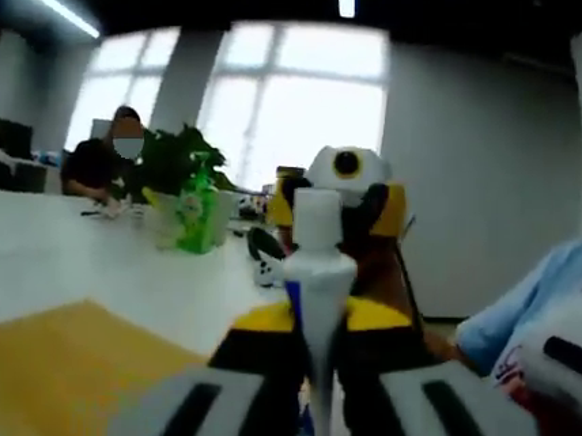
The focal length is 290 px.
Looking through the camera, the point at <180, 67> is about 267.6cm away.
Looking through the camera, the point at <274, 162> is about 253.1cm away.
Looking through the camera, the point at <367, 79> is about 231.7cm away.
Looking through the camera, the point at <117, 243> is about 60.4cm away.
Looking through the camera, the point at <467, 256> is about 215.7cm away.
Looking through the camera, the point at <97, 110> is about 297.4cm away.
